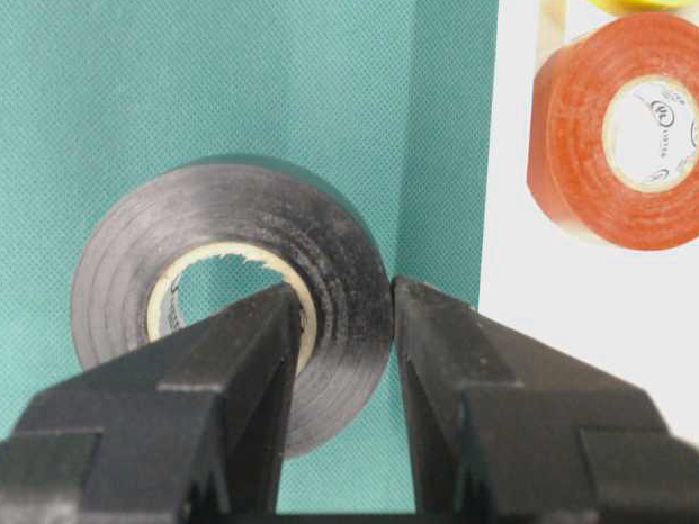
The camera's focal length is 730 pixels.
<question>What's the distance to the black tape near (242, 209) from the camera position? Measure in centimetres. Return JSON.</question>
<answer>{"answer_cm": 15.4}</answer>
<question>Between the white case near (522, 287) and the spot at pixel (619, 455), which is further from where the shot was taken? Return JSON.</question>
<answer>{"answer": "white case near (522, 287)"}</answer>
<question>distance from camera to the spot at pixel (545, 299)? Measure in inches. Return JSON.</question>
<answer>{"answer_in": 9.8}</answer>
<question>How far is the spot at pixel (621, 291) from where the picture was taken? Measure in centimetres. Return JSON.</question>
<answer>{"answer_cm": 25.7}</answer>
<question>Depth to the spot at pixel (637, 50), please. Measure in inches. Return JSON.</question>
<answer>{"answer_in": 9.0}</answer>
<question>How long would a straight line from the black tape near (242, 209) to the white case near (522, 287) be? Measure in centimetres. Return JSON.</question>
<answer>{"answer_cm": 12.4}</answer>
